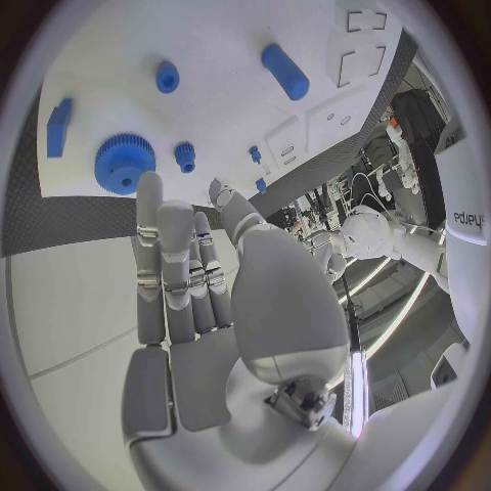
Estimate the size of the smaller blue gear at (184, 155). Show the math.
Actual size: about 2.8 cm
Edges: (184, 142), (184, 173)
Size in pixels = 173 - 142 = 31 px
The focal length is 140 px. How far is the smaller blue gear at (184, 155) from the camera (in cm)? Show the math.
Depth = focal length * actual size / size in pixels = 140 * 2.8 / 31 = 12.6 cm
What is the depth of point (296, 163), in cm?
28.1
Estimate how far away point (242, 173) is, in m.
0.244
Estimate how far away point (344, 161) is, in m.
0.404
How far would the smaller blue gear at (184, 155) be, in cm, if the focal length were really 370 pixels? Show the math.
Depth = focal length * actual size / size in pixels = 370 * 2.8 / 31 = 33.4 cm
